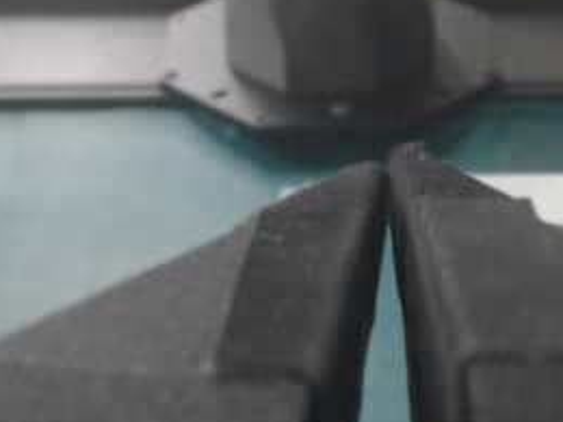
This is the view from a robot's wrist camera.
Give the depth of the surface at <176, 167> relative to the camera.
Roughly 744 mm from the viewpoint.
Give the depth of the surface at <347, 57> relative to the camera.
Roughly 738 mm from the viewpoint.
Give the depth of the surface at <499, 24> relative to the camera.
Roughly 889 mm from the viewpoint.
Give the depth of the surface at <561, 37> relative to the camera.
Roughly 875 mm from the viewpoint.
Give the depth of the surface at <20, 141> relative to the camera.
Roughly 768 mm from the viewpoint.
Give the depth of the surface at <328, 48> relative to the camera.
Roughly 734 mm from the viewpoint.
